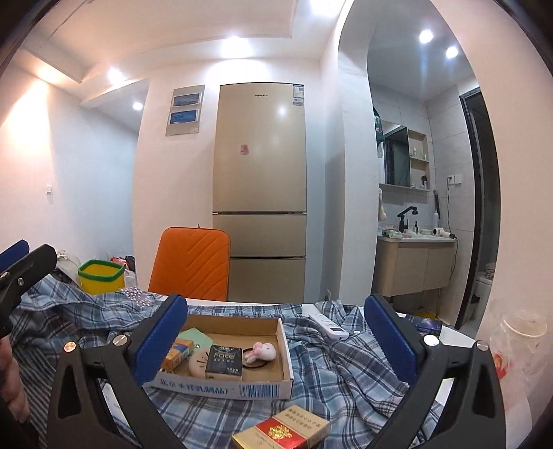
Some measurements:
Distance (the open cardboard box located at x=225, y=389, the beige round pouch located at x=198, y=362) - 8cm
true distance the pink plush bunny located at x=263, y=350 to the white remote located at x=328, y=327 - 14cm
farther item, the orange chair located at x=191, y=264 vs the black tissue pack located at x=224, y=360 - the orange chair
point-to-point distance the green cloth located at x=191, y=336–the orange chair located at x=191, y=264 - 43cm
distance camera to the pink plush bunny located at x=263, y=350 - 30cm
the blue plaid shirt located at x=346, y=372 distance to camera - 26cm
